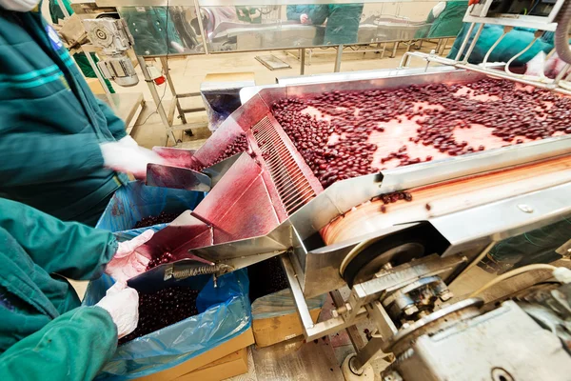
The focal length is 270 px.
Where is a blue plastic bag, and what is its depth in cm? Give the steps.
Position in the image: (144, 208)
Endpoints: (97, 222), (203, 191)
Apparent size = sqrt((203 - 97)^2 + (222 - 191)^2) = 110 px
Actual size: about 41.6 cm
Depth = focal length * actual size / apparent size = 270 * 41.6 / 110 = 102.1 cm
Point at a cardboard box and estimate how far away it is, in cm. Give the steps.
Position in the image: (280, 328)
Endpoints: (254, 336), (318, 315)
Apparent size = sqrt((318 - 254)^2 + (336 - 315)^2) = 67 px
Actual size: about 20.8 cm
Depth = focal length * actual size / apparent size = 270 * 20.8 / 67 = 83.8 cm
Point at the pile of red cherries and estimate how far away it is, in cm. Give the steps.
Position in the image: (163, 310)
Endpoints: (119, 339), (197, 290)
Apparent size = sqrt((197 - 119)^2 + (339 - 290)^2) = 92 px
Actual size: about 26.8 cm
Depth = focal length * actual size / apparent size = 270 * 26.8 / 92 = 78.7 cm
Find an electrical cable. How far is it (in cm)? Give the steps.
Position in the image: (511, 275)
Endpoints: (469, 296), (555, 266)
Apparent size = sqrt((555 - 469)^2 + (296 - 266)^2) = 91 px
Actual size: about 18.5 cm
Depth = focal length * actual size / apparent size = 270 * 18.5 / 91 = 54.9 cm
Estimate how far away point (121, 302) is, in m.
0.636
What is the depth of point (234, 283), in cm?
73.6
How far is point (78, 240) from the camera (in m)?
0.626
